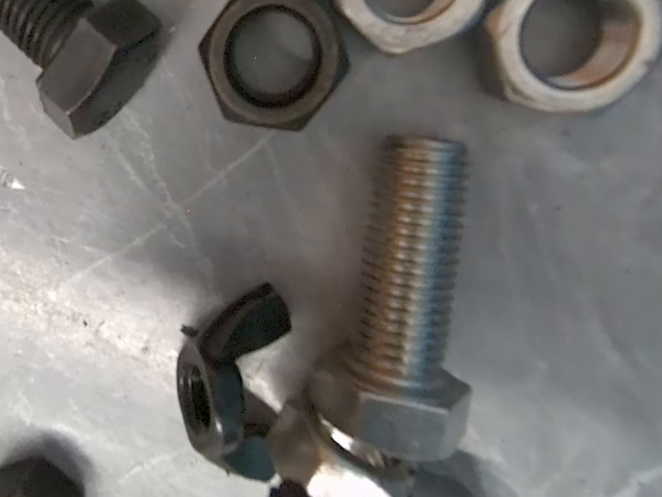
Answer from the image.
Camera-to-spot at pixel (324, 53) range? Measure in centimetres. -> Approx. 11.0 cm.
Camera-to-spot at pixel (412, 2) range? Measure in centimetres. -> Approx. 12.1 cm.
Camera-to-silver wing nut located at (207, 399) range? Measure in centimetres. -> Approx. 13.3 cm.
